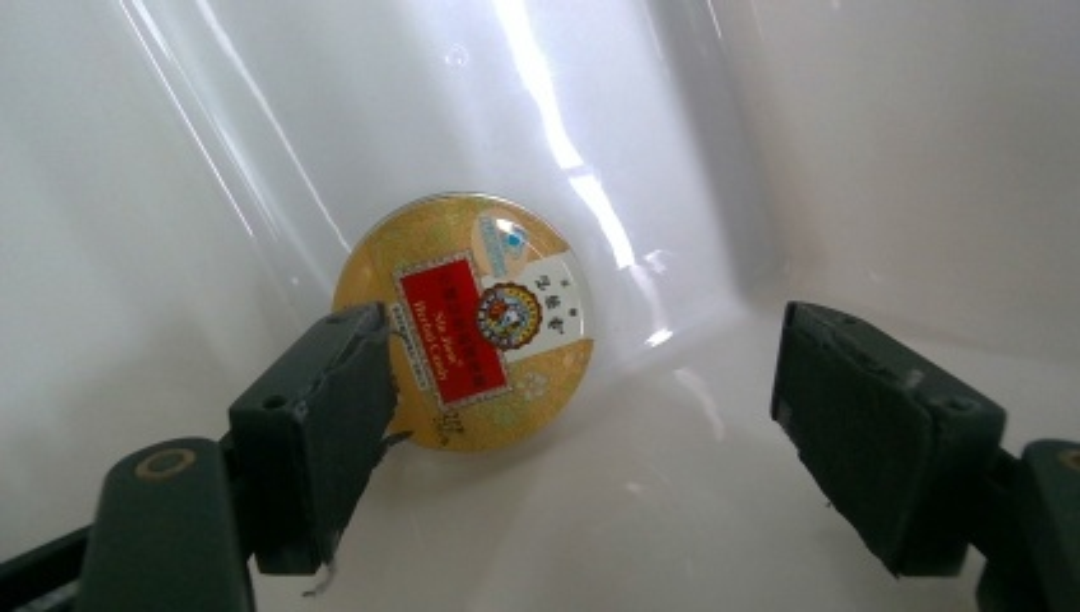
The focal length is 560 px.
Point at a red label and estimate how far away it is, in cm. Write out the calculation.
Location: (464, 320)
Edge pixels: (431, 266), (473, 394)
Size in pixels = √((473 − 431)² + (394 − 266)²) = 135 px
Physical size ≈ 3.7 cm
Distance = focal length × physical size ÷ size in pixels = 560 × 3.7 ÷ 135 = 15.3 cm
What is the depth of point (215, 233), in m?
0.152
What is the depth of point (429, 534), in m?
0.180
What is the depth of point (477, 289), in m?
0.147
